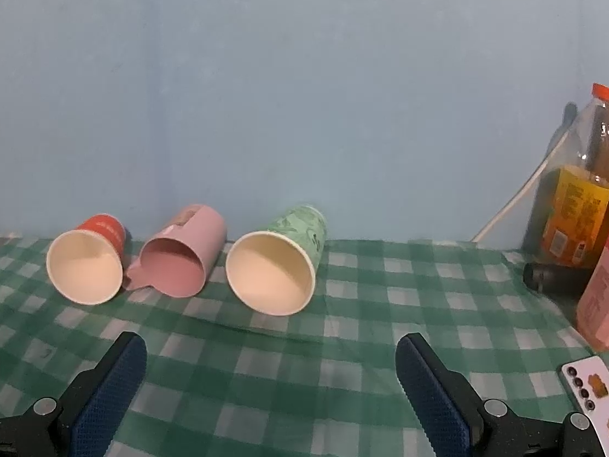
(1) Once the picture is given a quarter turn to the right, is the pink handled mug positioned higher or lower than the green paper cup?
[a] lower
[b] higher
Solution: b
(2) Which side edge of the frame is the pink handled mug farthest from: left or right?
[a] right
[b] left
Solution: a
